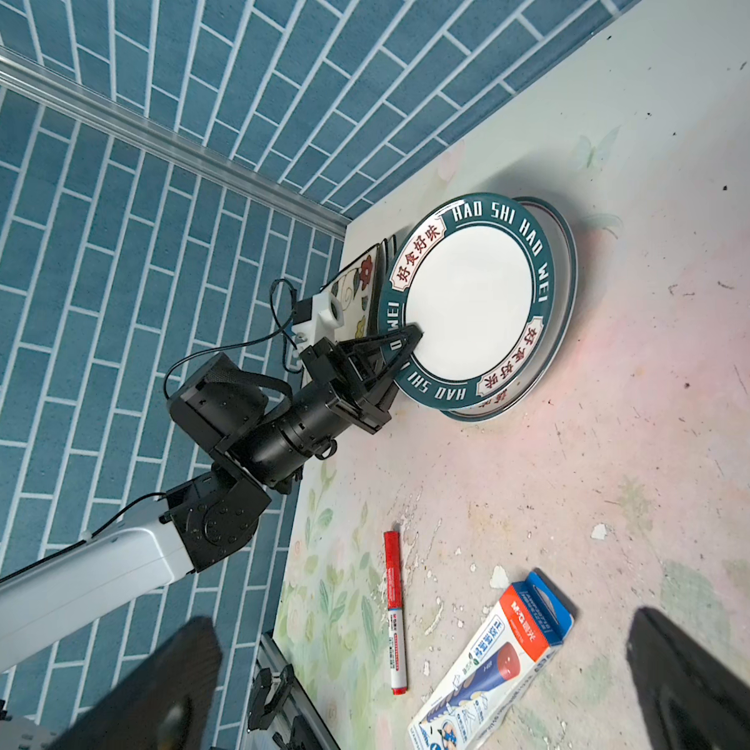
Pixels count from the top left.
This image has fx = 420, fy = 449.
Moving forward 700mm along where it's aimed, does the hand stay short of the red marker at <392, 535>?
nope
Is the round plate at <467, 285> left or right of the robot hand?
right
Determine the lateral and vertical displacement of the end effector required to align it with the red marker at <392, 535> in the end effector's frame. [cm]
left by 2.3cm / down by 26.0cm
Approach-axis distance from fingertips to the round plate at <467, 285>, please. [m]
0.316m
